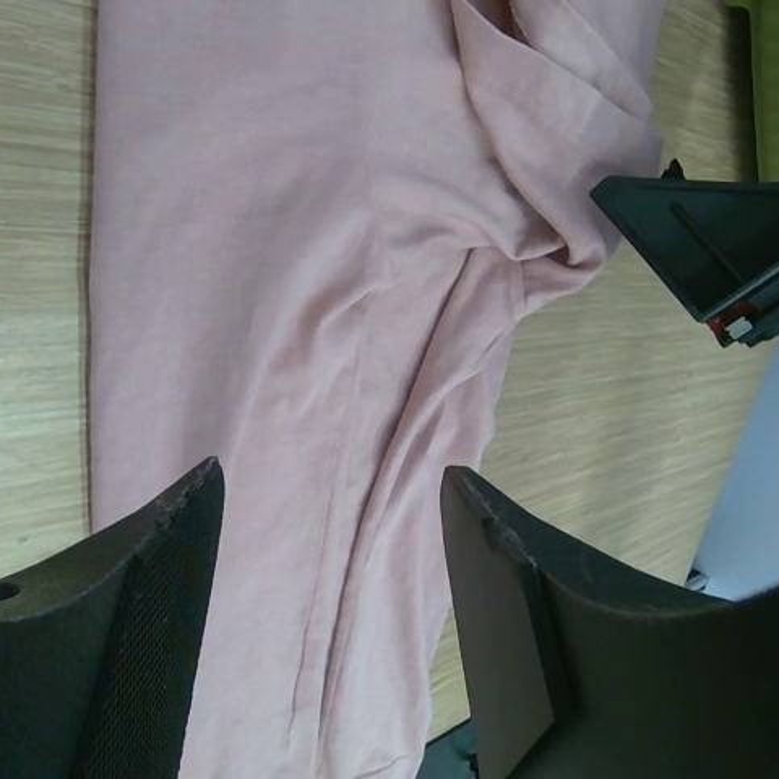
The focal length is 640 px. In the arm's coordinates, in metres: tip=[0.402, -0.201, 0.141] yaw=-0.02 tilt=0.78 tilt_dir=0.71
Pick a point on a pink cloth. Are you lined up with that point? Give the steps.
Pink cloth: pixel (340, 185)
Going straight down, the gripper lands at: (144, 341)
Error right in the image ≈ 0.083 m
Error up in the image ≈ 0.053 m
Image right, in the arm's axes = (cos(yaw), sin(yaw)) = (cos(-0.02), sin(-0.02)) = (1.000, -0.020)
Image up, in the arm's axes = (-sin(yaw), cos(yaw)) = (0.020, 1.000)
Move = error right × image right + error up × image up = 0.083 × (1.000, -0.020) + 0.053 × (0.020, 1.000) = (0.084, 0.051) m
Goal = tip + move = (0.402, -0.201) + (0.084, 0.051) = (0.486, -0.150) m
Distance to move = √(0.084² + 0.051²) = 0.098 m
Lined up (within 0.02 m)? 0.098 ≥ 0.02, so no
